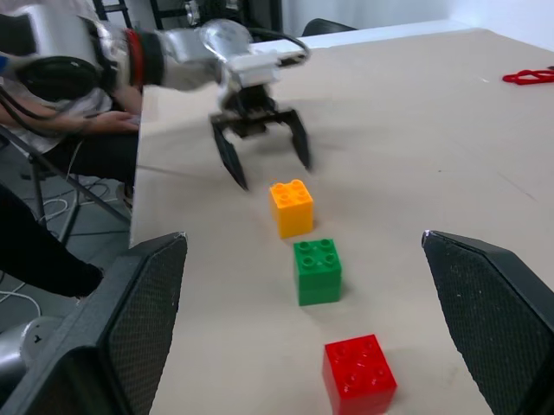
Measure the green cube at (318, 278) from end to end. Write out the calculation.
True span ≈ 4.5 cm
Opposite edges: (315, 241), (321, 303)
Apparent span = √((321 - 315)² + (303 - 241)²) = 62 px
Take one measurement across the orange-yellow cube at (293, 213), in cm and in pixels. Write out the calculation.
True span ≈ 4.6 cm
Opposite edges: (287, 184), (298, 234)
Apparent span = √((298 - 287)² + (234 - 184)²) = 51 px
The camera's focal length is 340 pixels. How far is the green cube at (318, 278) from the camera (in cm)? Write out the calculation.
Depth = focal length × true span / apparent span = 340 × 4.5 / 62 = 24.7 cm
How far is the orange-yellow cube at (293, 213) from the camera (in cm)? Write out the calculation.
Depth = focal length × true span / apparent span = 340 × 4.6 / 51 = 30.7 cm
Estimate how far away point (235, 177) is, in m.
0.36
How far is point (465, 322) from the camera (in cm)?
8.0
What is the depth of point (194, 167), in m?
0.41
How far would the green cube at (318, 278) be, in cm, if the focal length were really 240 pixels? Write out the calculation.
Depth = focal length × true span / apparent span = 240 × 4.5 / 62 = 17.4 cm
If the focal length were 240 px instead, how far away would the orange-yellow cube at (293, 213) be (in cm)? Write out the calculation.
Depth = focal length × true span / apparent span = 240 × 4.6 / 51 = 21.6 cm
